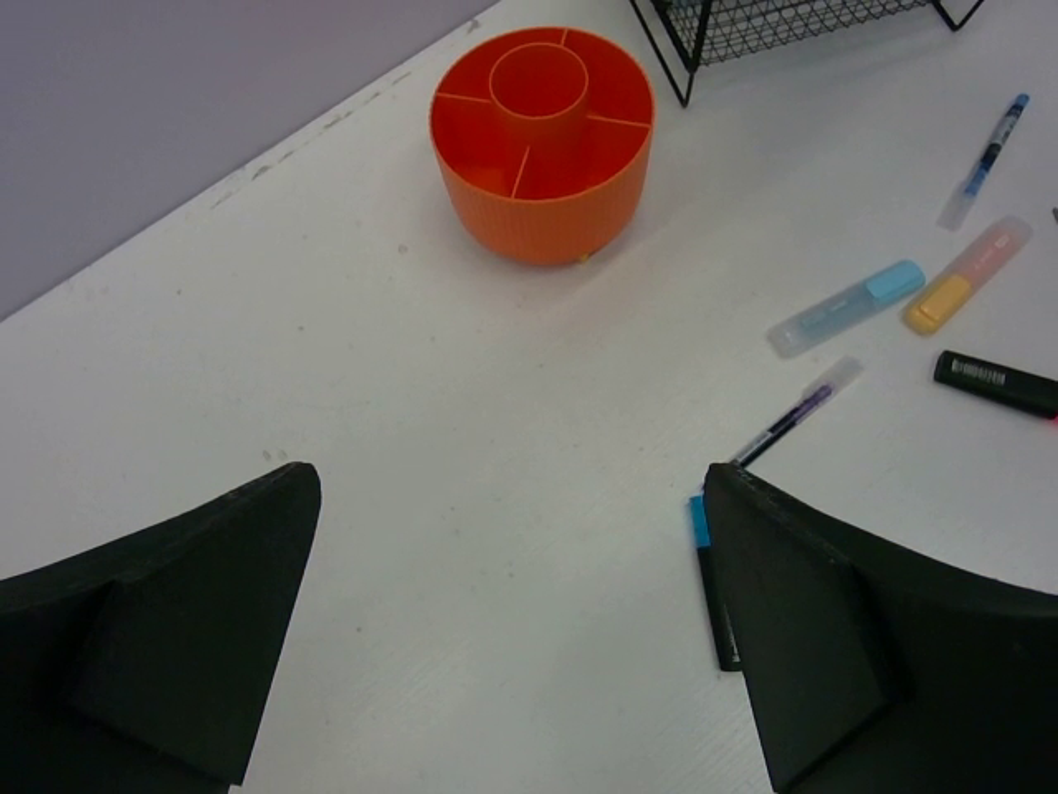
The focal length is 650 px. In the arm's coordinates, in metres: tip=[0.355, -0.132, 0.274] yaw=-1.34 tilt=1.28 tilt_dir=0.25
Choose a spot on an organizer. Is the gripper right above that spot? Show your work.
Organizer: pixel (544, 139)
Spot straight below the gripper: (557, 599)
Offset right in the picture ≈ 0.000 m
Offset up in the picture ≈ 0.264 m
Picture right, in the arm's axes = (cos(yaw), sin(yaw)) = (cos(-1.34), sin(-1.34)) = (0.229, -0.973)
Picture up, in the arm's axes = (-sin(yaw), cos(yaw)) = (0.973, 0.229)
Move = offset right * picture right + offset up * picture up = 0.000 * (0.229, -0.973) + 0.264 * (0.973, 0.229) = (0.257, 0.060) m
New position = tip + move = (0.355, -0.132) + (0.257, 0.060) = (0.612, -0.072) m
Length of the move = sqrt(0.257^2 + 0.060^2) = 0.264 m
Lined up (within 0.02 m)? 0.264 >= 0.02, so no
